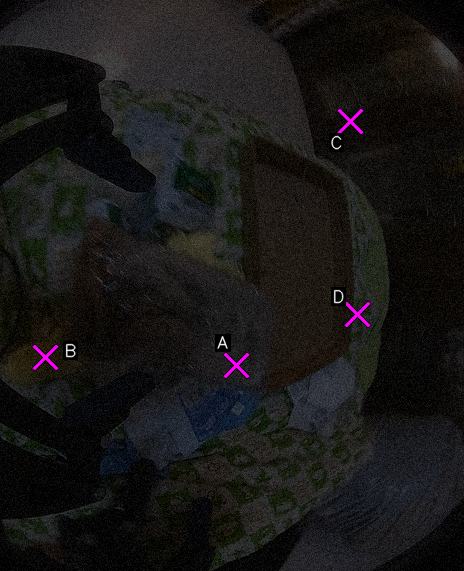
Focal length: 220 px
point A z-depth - 18.3 centimeters
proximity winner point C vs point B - point B
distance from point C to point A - 150.9 centimeters
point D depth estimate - 38.2 centimeters
